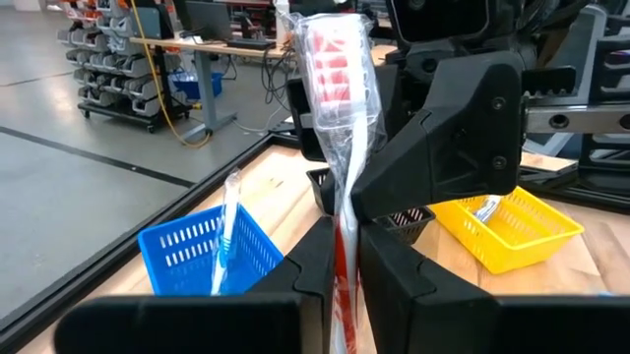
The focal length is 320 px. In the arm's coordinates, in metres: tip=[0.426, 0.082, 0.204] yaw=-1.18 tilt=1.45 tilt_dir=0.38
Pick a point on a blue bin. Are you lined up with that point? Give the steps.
Blue bin: at (178, 242)
Spot straight below the gripper: (347, 235)
Offset right in the image ≈ -0.159 m
Offset up in the image ≈ 0.195 m, after correcting for the viewing angle (in raw pixels, the point is below the landing spot)
Image right, in the arm's axes = (cos(yaw), sin(yaw)) = (cos(-1.18), sin(-1.18)) = (0.381, -0.925)
Image up, in the arm's axes = (-sin(yaw), cos(yaw)) = (0.925, 0.381)
Move = offset right · image right + offset up · image up = -0.159 · (0.381, -0.925) + 0.195 · (0.925, 0.381) = (0.120, 0.221) m
Target = tip + move = (0.426, 0.082) + (0.120, 0.221) = (0.546, 0.303) m
Length of the move = √(0.120² + 0.221²) = 0.251 m
Lined up (within 0.02 m)? 0.251 ≥ 0.02, so no
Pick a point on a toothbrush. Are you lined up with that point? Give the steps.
Toothbrush: at (232, 182)
Spot straight below the gripper: (347, 235)
Offset right in the image ≈ -0.105 m
Offset up in the image ≈ 0.243 m
Image right, in the arm's axes = (cos(yaw), sin(yaw)) = (cos(-1.18), sin(-1.18)) = (0.381, -0.925)
Image up, in the arm's axes = (-sin(yaw), cos(yaw)) = (0.925, 0.381)
Move = offset right · image right + offset up · image up = -0.105 · (0.381, -0.925) + 0.243 · (0.925, 0.381) = (0.185, 0.190) m
Target = tip + move = (0.426, 0.082) + (0.185, 0.190) = (0.611, 0.272) m
Length of the move = √(0.185² + 0.190²) = 0.265 m
Lined up (within 0.02 m)? 0.265 ≥ 0.02, so no
